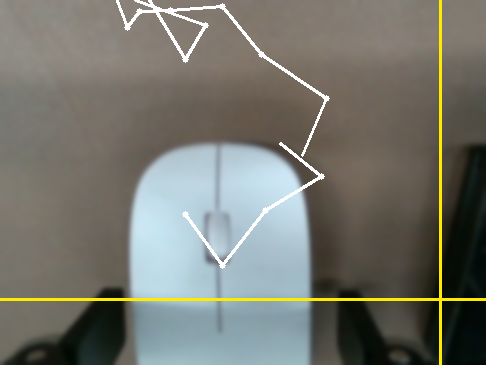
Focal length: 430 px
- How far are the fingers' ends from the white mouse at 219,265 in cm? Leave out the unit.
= 5.2
